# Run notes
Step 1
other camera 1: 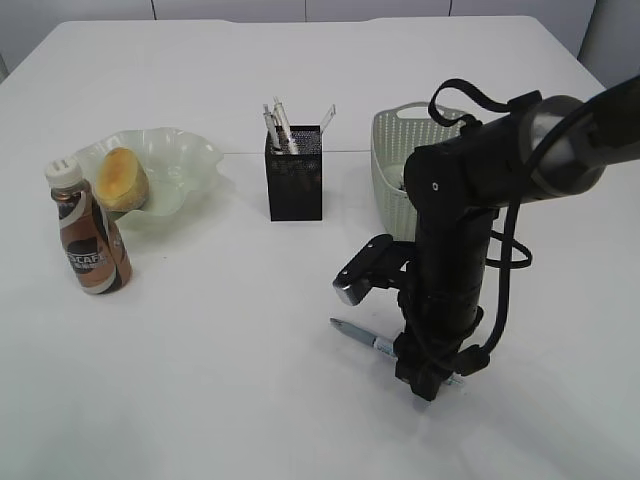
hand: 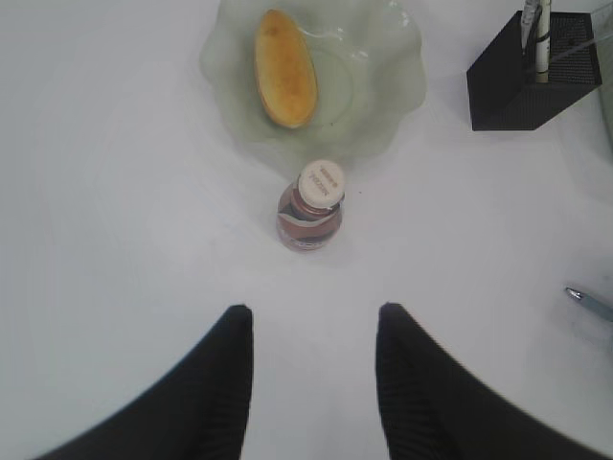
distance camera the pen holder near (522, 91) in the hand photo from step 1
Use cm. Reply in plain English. Approximately 42.8 cm.
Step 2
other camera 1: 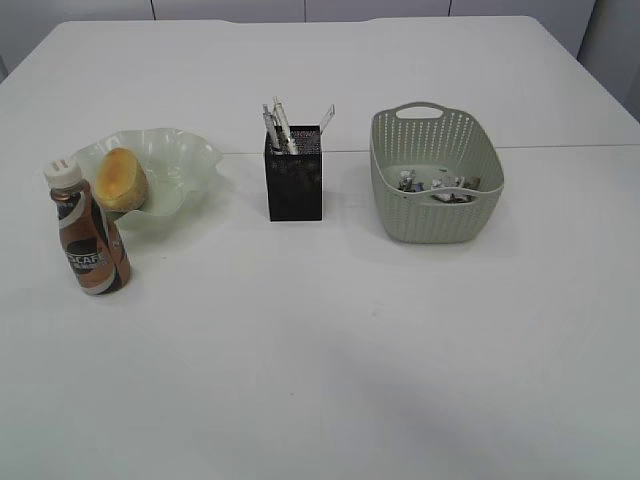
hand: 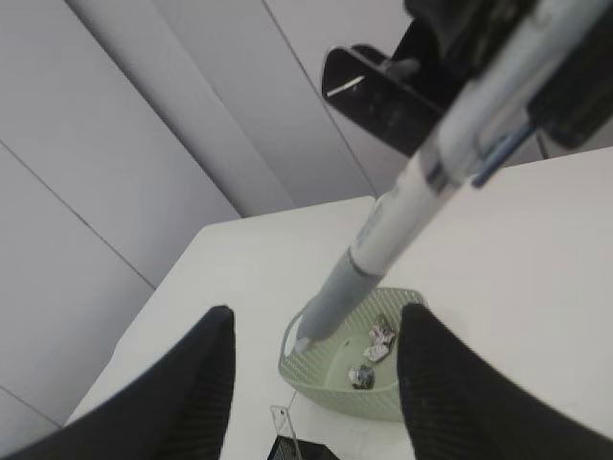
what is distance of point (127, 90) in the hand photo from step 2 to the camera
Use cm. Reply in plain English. Close to 135.9 cm.
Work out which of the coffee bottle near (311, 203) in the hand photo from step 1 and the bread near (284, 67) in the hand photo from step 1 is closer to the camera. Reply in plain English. The coffee bottle.
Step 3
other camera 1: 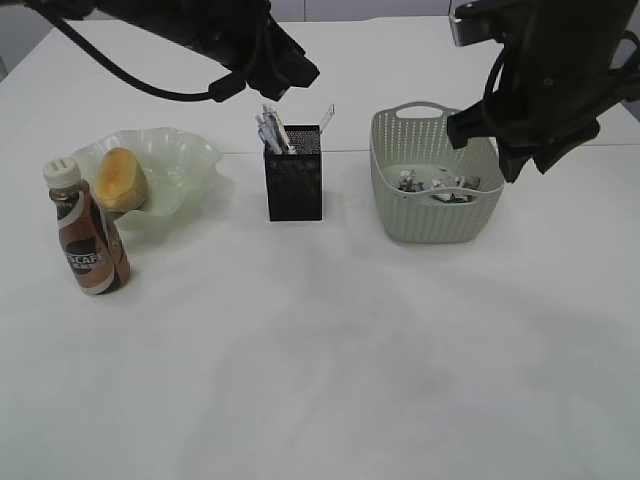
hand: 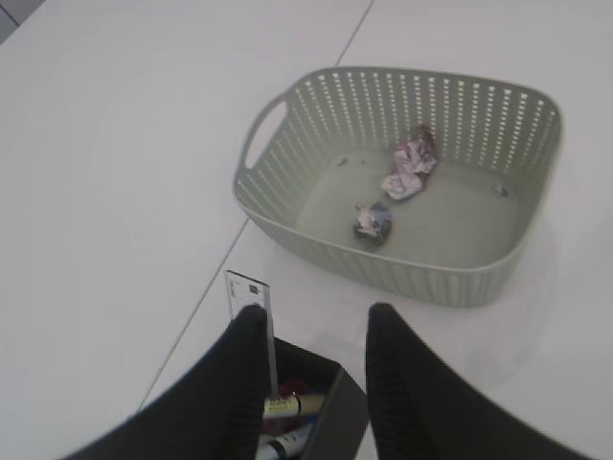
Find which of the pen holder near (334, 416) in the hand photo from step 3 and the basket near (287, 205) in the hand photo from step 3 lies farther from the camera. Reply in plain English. The basket, by depth.
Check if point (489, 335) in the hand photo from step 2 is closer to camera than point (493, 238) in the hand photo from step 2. Yes.
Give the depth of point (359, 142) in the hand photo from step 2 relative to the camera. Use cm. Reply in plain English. Estimated at 115.3 cm.
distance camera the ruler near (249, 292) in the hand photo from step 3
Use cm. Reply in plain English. Its depth is about 24.7 cm.
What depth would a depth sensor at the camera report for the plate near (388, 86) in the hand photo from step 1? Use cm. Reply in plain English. It's 48.9 cm away.
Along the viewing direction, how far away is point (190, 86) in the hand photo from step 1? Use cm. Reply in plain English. 49.7 cm, roughly.
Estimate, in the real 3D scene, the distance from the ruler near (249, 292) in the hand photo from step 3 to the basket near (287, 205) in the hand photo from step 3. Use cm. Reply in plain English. The distance is about 17.4 cm.
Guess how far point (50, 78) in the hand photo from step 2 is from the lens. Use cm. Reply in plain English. About 118.7 cm from the camera.
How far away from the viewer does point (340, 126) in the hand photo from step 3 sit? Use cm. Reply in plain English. About 43.1 cm.
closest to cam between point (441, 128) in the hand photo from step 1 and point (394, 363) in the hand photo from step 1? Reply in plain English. Point (394, 363) in the hand photo from step 1 is nearer.
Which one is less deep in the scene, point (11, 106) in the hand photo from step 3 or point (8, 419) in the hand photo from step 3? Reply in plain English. Point (8, 419) in the hand photo from step 3 is nearer the lens.
